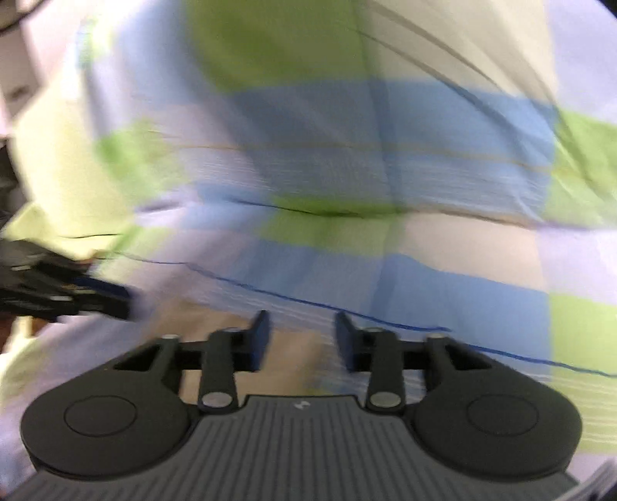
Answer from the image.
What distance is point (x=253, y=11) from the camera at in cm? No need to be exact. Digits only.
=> 19
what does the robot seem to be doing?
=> It seems to be handling or arranging the checked fabric.
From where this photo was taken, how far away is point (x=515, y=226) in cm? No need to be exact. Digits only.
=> 24
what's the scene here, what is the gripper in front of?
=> It's in front of a large spread of checked fabric in blue, green, white and tan.
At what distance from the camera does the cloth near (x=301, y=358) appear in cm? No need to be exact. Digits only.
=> 21
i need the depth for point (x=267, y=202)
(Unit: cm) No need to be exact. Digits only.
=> 36
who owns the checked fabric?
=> The photo doesn't show who owns it, so I can't tell.
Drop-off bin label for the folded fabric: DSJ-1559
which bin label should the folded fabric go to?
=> It should go to the bin labelled DSJ-1559.
